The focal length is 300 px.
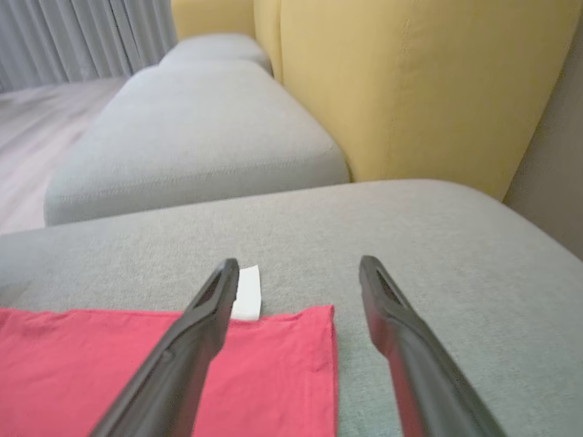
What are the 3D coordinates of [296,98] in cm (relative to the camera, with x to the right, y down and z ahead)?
(1.9, -43.9, 112.8)

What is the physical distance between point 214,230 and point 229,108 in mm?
483

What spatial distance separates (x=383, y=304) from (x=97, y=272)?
265 millimetres

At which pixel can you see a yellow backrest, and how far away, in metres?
[422,79], 0.449 metres

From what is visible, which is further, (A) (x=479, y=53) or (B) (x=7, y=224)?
(B) (x=7, y=224)

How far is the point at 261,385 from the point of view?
17.0cm

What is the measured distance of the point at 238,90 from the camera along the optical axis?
0.849m

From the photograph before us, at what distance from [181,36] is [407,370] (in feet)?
9.698

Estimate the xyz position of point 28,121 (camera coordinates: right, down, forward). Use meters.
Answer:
(-1.793, -0.667, 2.052)

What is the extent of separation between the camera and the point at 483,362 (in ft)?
0.606

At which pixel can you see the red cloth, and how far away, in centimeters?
[88,364], 17.9 centimeters

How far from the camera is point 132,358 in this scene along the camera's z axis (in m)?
0.182

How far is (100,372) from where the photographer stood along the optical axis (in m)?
0.175

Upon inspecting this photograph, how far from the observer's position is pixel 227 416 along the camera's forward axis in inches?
6.18

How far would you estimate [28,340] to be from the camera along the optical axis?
0.195 meters

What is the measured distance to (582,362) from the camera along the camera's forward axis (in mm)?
185

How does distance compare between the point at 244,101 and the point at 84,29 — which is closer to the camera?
the point at 244,101

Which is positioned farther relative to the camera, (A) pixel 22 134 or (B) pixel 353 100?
(A) pixel 22 134

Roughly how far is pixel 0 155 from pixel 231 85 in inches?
59.90
